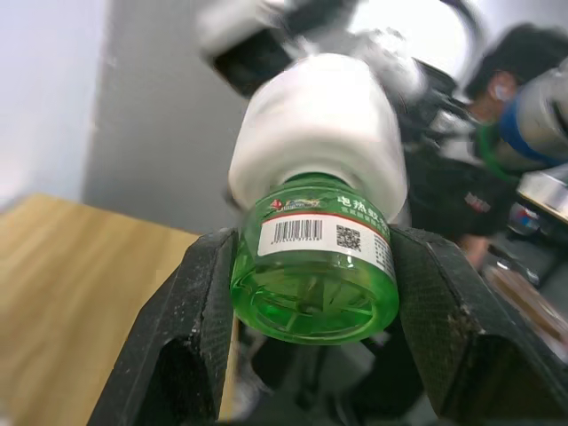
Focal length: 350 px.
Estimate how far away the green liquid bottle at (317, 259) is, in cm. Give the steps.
Actual size ≈ 3.6 cm
Edge pixels: (236, 259), (390, 259)
Apparent size = 390 - 236 = 154 px
Depth = focal length * actual size / apparent size = 350 * 3.6 / 154 = 8.2 cm
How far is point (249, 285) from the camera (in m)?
0.081
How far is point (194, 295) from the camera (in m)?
0.066
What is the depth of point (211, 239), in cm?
8.5
